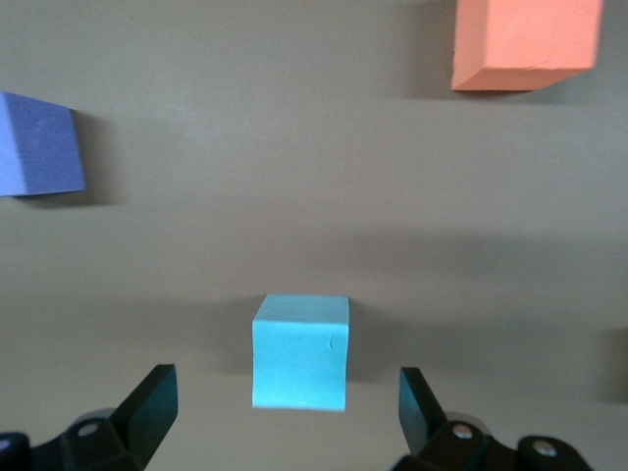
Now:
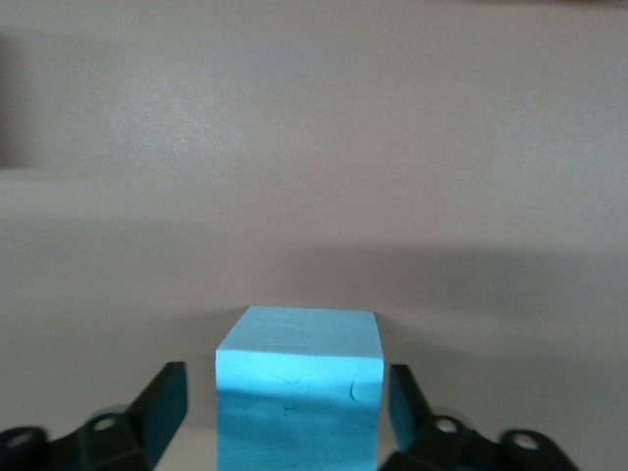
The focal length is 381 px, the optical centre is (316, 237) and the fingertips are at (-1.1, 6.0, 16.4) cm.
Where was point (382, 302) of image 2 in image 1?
[355, 289]
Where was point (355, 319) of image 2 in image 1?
[335, 302]
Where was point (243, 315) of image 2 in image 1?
[264, 300]
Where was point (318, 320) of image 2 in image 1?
[311, 303]
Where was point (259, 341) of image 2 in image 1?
[276, 316]
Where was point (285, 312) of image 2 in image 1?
[290, 298]
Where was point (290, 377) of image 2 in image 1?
[295, 337]
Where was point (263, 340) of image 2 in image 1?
[278, 315]
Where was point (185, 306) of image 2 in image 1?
[224, 295]
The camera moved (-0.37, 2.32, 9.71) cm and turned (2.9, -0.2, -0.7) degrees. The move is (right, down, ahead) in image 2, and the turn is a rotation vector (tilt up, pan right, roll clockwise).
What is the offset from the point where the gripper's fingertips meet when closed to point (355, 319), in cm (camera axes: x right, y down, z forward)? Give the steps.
Same point in image 1: (335, 302)
Lens distortion: small
Corrected for the turn = (335, 302) rotated by (-2.9, 0.2, 0.7) degrees = (336, 322)
Disparity in x = 336 − 355 = -19 px
Pixels from centre = 336 − 316 = 20 px
Depth = (focal length × move right − pixels from centre × move ahead) / disparity = (381 × (-0.37) − 20 × 9.71) / (-19) = (-140.97 − 194.2) / (-19) = -335.17 / (-19) = 17.6 cm
Right of the camera = (x − centre x) × depth / focal length = (355 − 316) × 17.6 / 381 = 1.8 cm
Down from the camera = (y − centre y) × depth / focal length = (319 − 237) × 17.6 / 381 = 3.8 cm
Offset = (right, down, depth) − fingertips = (1.8, 3.8, 17.6) − (-1.1, 6.0, 16.4) = (2.9, -2.2, 1.2) cm
If I closed now, would that point be between the fingertips? no
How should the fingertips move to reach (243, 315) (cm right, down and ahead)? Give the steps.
Same point in image 1: (264, 300)
Lens distortion: small
Corrected for the turn = (264, 300) rotated by (-2.9, 0.2, 0.7) degrees = (264, 319)
Disparity in x = 264 − 243 = 21 px
Pixels from centre = 264 − 316 = -52 px
Depth = (focal length × move right − pixels from centre × move ahead) / disparity = (381 × (-0.37) − (-52) × 9.71) / 21 = (-140.97 − (-504.92)) / 21 = 363.95 / 21 = 17.3 cm
Right of the camera = (x − centre x) × depth / focal length = (243 − 316) × 17.3 / 381 = -3.3 cm
Down from the camera = (y − centre y) × depth / focal length = (315 − 237) × 17.3 / 381 = 3.5 cm
Offset = (right, down, depth) − fingertips = (-3.3, 3.5, 17.3) − (-1.1, 6.0, 16.4) = (-2.2, -2.5, 0.9) cm
If I closed now, would that point be between the fingertips? no
